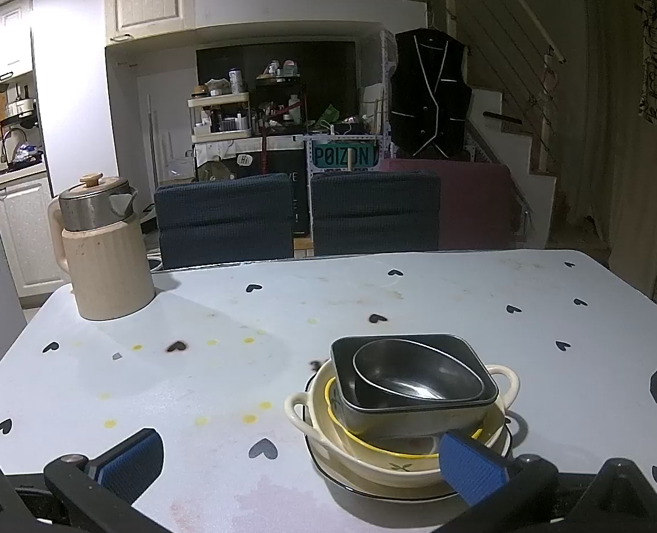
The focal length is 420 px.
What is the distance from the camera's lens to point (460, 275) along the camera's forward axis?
78.4cm

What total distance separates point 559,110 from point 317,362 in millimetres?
2757

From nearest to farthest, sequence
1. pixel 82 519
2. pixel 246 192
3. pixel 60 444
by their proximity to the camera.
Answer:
pixel 82 519 < pixel 60 444 < pixel 246 192

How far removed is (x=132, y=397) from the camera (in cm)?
45.6

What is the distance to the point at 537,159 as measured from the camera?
244.2cm

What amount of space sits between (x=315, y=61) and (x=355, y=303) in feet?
7.220

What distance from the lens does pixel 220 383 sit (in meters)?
0.488

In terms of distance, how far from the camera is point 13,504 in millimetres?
57

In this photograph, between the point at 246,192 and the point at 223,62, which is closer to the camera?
the point at 246,192

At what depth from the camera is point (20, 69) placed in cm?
175.5

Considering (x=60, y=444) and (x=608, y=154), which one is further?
(x=608, y=154)

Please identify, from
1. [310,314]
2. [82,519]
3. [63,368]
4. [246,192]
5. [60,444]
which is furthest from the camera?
[246,192]

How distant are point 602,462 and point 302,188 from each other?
7.004 ft

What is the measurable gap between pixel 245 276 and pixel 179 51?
2.202 metres

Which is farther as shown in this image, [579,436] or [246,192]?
[246,192]

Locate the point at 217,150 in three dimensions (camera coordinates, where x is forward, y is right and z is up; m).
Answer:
(2.255, -0.612, 0.668)

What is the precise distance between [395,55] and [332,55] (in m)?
0.498

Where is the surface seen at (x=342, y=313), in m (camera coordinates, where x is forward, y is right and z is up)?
(0.650, 0.021, -0.073)

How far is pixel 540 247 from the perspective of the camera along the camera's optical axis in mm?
2673

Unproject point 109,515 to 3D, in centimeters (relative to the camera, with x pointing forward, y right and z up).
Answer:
(6.1, -4.1, -4.6)

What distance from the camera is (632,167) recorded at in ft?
7.902

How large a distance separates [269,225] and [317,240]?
0.471 ft

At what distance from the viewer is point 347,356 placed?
38.4 cm
